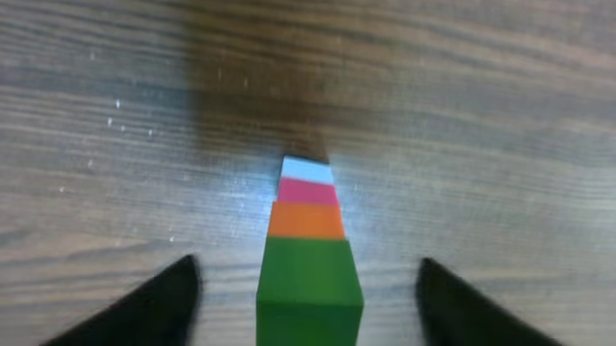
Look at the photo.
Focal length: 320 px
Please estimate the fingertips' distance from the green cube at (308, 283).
1.8 cm from the fingertips.
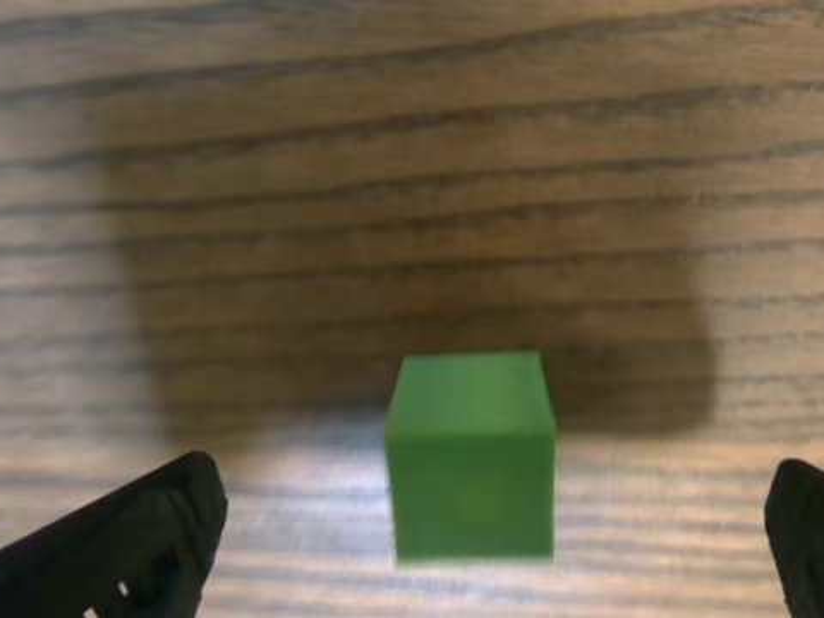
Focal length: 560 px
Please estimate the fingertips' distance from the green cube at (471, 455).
1.6 cm from the fingertips.
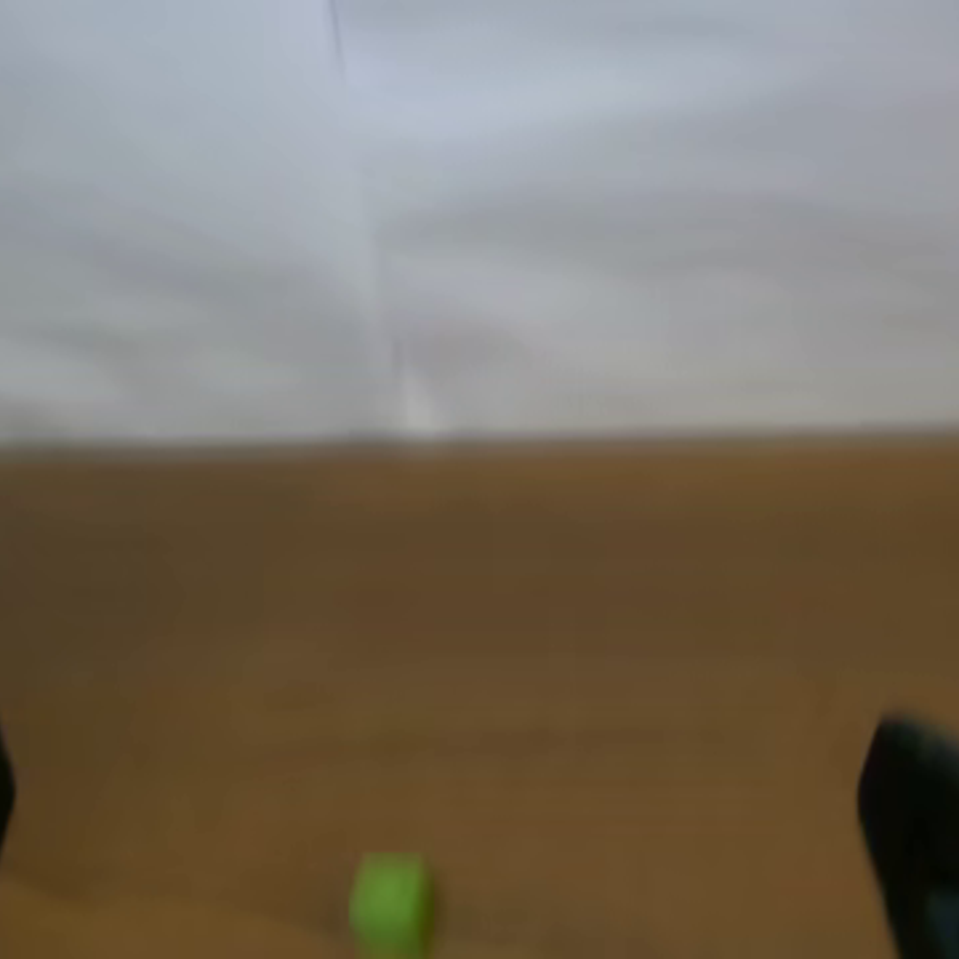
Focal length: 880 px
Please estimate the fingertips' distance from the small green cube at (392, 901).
27.5 cm from the fingertips.
